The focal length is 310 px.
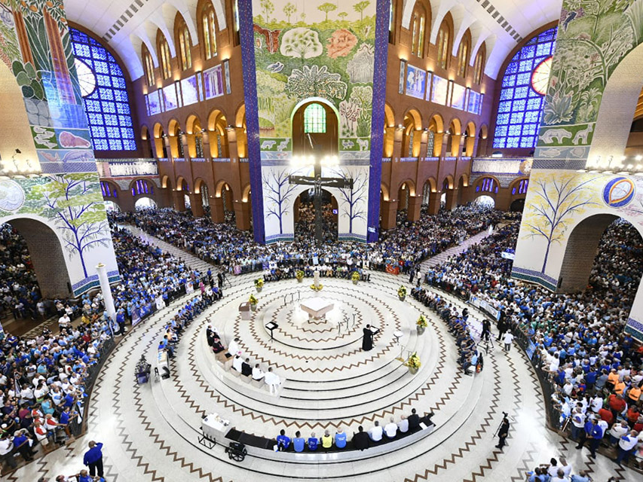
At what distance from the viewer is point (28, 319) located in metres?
14.4

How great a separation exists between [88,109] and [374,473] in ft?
134

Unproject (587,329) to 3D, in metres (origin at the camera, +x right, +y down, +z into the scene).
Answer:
(9.81, 3.27, 11.54)

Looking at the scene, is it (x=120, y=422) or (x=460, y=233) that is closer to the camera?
(x=120, y=422)

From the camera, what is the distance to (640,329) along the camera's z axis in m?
11.4

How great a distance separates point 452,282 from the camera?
1675cm

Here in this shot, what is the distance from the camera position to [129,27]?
1113 inches

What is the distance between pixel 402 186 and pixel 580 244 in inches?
591

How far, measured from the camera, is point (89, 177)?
1529 cm

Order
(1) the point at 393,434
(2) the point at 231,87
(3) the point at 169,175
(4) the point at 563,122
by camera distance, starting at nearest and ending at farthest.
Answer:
1. (1) the point at 393,434
2. (4) the point at 563,122
3. (2) the point at 231,87
4. (3) the point at 169,175

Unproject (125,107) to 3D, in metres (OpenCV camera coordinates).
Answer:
(-22.37, -15.25, 35.17)

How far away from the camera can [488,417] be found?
9147mm

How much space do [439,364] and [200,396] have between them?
830 centimetres

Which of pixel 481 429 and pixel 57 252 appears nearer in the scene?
pixel 481 429

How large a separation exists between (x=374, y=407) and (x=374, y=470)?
1861mm

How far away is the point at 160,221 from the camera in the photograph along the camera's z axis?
97.8ft

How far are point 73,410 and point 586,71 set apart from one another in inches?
889

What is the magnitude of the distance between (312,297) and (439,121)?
2353 cm

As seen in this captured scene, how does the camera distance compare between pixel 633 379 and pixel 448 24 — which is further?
pixel 448 24

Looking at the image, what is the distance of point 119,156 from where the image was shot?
35723 mm

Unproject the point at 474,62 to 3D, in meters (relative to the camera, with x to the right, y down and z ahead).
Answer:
(14.87, -17.34, 30.33)

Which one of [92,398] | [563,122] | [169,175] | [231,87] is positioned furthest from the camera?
[169,175]

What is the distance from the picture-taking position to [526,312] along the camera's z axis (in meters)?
13.5
